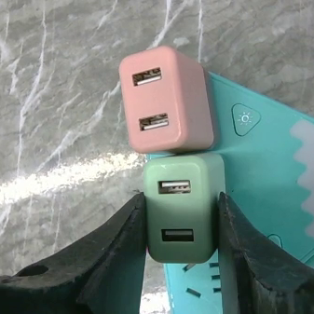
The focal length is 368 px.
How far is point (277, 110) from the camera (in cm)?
17.4
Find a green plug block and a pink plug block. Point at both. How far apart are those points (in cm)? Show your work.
Green plug block: pixel (183, 204), depth ≈ 13.7 cm
Pink plug block: pixel (165, 99), depth ≈ 14.1 cm
Offset across the image ≈ 4.1 cm
Depth offset = 14.1 - 13.7 = 0.4 cm
Distance = √(offset across the image² + depth offset²) = √(4.1² + 0.4²) = 4.1 cm
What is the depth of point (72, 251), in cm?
9.2
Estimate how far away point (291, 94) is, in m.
0.22
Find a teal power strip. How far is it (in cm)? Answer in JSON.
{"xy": [281, 172], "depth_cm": 17.4}
